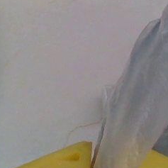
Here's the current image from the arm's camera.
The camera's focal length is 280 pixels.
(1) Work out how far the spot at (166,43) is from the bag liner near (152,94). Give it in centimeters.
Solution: 2.0 cm.
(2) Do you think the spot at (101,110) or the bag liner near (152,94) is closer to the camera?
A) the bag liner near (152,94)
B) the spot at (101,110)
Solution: A) the bag liner near (152,94)
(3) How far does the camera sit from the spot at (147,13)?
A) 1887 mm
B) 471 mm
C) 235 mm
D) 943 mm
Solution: B) 471 mm
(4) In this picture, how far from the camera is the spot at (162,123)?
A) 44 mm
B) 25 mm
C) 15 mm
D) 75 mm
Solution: D) 75 mm
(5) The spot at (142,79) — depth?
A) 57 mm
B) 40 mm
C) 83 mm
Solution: C) 83 mm
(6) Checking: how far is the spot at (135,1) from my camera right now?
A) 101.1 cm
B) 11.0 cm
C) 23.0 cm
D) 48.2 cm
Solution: D) 48.2 cm
